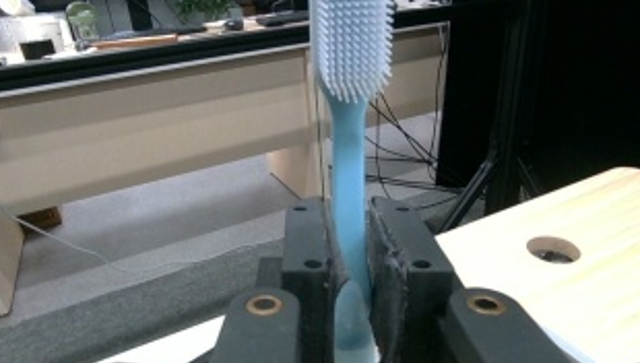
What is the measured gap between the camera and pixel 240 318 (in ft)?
0.215

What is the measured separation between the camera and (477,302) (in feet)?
0.234

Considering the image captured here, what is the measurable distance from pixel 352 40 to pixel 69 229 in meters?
2.117

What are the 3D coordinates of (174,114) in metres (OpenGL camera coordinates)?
(-0.465, 0.213, -1.431)

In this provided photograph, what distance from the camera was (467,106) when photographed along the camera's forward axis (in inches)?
57.63

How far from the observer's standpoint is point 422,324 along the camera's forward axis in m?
0.077

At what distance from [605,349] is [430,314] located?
342 mm

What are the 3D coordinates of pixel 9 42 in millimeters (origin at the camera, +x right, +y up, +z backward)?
(-944, 423, -1354)

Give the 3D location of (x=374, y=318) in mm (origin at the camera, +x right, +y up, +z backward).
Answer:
(11, -28, -90)

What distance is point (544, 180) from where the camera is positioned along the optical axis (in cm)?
141.3

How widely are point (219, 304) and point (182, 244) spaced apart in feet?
1.387

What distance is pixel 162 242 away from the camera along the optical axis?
1.756 metres

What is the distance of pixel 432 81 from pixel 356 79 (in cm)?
187.0

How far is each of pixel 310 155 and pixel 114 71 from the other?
3.196 ft

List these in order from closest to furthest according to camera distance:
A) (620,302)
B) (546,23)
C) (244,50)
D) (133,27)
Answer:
(620,302) → (244,50) → (546,23) → (133,27)

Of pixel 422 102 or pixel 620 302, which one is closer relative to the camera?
pixel 620 302

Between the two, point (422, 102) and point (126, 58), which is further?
point (422, 102)

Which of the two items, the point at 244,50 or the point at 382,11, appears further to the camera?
the point at 244,50

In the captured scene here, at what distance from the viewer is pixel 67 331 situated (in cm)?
132.5

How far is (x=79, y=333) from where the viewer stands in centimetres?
131.6

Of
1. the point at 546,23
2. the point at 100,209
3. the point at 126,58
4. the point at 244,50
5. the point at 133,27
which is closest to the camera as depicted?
the point at 126,58

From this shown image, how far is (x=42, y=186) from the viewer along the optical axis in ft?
4.311

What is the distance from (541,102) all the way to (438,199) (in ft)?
1.955
